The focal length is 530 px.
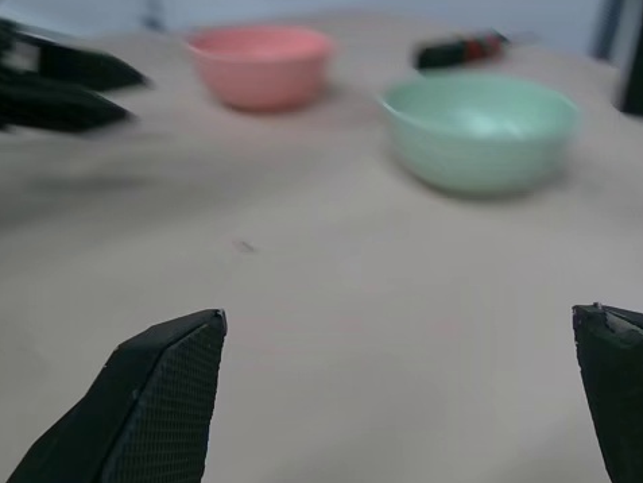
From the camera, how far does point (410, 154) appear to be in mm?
336

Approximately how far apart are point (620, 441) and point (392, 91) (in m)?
0.320

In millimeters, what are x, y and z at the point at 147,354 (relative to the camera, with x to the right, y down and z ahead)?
(-24, 16, 75)

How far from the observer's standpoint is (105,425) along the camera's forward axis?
0.063 m

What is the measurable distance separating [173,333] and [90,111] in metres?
0.282

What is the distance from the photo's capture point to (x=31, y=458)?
0.202 ft

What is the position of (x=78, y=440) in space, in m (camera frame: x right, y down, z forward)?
(-0.028, 0.023, 0.062)

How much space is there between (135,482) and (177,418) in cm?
1.4

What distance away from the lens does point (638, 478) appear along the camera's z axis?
7.2 cm

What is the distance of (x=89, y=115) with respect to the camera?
325 mm

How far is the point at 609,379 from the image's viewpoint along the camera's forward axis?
0.269ft

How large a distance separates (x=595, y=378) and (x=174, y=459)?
0.229 ft

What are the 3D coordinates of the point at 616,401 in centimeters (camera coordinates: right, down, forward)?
(4.7, 2.5, 8.0)

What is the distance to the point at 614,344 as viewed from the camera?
8.1 centimetres

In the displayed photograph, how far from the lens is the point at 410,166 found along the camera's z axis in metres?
0.349

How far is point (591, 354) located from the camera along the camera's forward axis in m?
0.090
